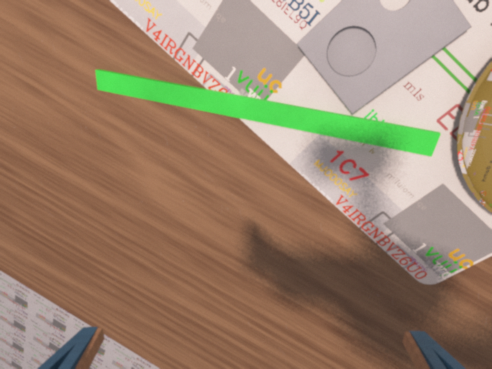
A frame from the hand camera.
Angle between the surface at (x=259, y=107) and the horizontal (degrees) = 0
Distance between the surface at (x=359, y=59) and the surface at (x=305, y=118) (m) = 0.05
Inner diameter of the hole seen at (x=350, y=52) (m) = 0.03
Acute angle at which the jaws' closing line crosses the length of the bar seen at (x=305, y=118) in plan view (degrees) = 6
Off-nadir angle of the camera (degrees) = 32
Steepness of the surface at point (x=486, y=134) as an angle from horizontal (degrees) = 1
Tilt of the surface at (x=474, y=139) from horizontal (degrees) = 22
